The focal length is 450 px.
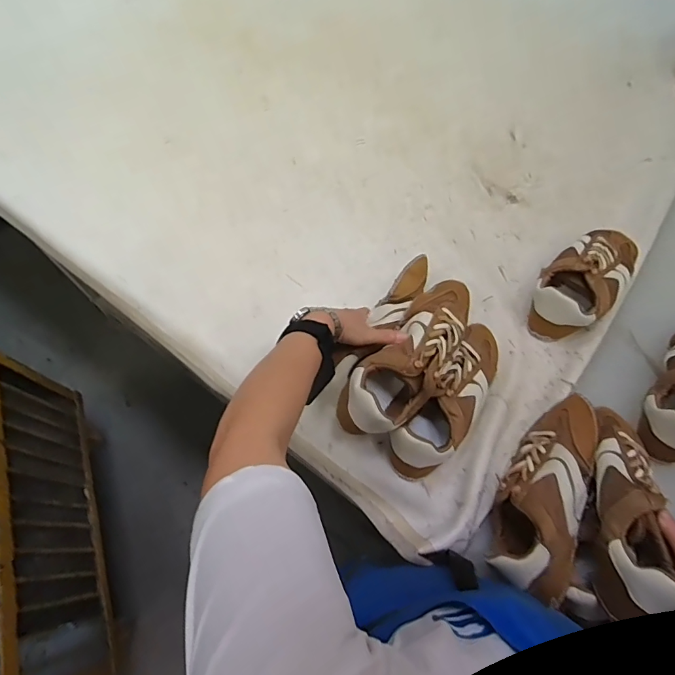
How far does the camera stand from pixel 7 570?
764mm

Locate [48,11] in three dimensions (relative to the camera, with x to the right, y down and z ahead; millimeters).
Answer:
(-668, -753, 1031)

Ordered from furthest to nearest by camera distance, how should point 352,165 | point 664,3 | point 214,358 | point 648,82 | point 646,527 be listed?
point 664,3 → point 648,82 → point 352,165 → point 214,358 → point 646,527

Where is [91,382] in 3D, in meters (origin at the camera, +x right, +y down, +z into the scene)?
(-0.822, 0.150, 1.495)

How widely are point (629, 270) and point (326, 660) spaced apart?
71.2 cm

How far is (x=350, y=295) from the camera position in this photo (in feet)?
2.31

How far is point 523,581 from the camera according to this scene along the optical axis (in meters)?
0.48

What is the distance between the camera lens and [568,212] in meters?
0.78

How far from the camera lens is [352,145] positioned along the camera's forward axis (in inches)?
33.71

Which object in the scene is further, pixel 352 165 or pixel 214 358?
pixel 352 165

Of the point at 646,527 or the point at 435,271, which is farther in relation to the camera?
the point at 435,271

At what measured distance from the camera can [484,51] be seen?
37.85 inches

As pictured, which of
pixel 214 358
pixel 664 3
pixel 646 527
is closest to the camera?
pixel 646 527

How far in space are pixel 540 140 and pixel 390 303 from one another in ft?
1.66

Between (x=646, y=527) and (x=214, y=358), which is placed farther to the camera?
(x=214, y=358)

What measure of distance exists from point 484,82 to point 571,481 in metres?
0.80

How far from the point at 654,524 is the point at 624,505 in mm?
49

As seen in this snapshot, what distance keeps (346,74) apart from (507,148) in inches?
14.69

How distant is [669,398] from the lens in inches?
23.74

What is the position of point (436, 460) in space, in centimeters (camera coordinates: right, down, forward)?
(12.1, 14.9, 54.4)

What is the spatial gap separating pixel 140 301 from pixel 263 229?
23.0 centimetres

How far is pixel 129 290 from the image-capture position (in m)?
0.71

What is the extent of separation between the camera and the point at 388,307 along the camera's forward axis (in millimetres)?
607
